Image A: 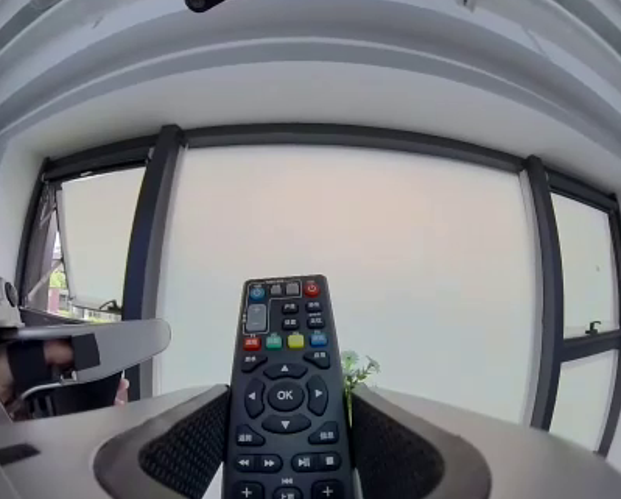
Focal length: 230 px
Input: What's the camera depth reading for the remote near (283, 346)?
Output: 10.1 cm
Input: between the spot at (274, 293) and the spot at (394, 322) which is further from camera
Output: The spot at (394, 322)
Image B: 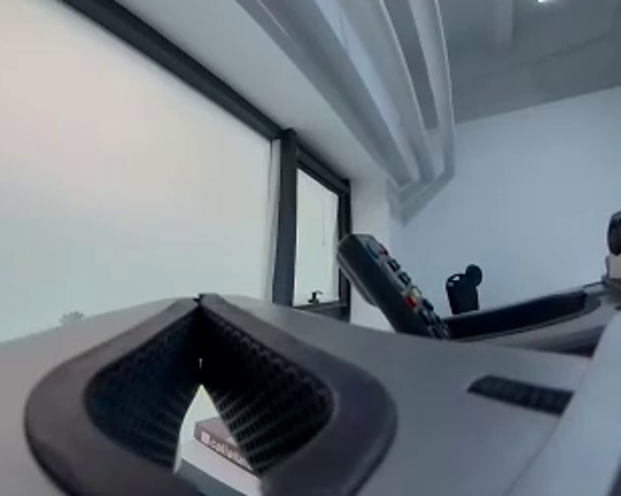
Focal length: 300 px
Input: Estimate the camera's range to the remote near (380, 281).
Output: 16.7 cm
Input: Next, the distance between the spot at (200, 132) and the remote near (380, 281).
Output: 101.4 cm
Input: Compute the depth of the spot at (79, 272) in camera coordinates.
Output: 60.1 cm
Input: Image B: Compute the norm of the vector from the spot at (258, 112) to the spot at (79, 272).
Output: 99.8 cm
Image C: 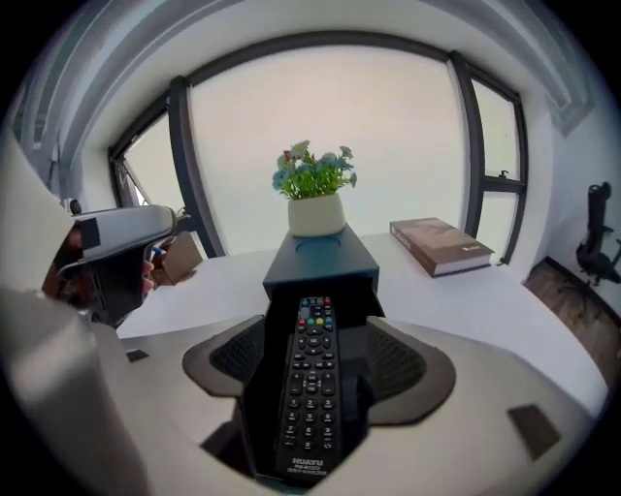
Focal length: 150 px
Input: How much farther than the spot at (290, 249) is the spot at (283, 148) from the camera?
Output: 36.1 cm
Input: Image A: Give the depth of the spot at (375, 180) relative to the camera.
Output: 91.8 cm
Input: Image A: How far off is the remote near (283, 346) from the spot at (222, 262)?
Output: 78.3 cm
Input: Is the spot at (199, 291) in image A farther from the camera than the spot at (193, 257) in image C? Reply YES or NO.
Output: YES
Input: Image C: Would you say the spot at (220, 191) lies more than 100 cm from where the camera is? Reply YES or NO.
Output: NO
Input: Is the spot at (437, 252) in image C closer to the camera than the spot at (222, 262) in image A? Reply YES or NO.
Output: YES
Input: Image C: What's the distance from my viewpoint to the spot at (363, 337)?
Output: 14.3 cm
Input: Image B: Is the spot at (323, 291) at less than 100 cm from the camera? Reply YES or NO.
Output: NO
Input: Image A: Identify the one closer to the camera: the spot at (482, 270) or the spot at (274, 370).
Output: The spot at (274, 370)
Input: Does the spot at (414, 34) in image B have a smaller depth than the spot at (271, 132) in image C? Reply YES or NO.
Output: NO
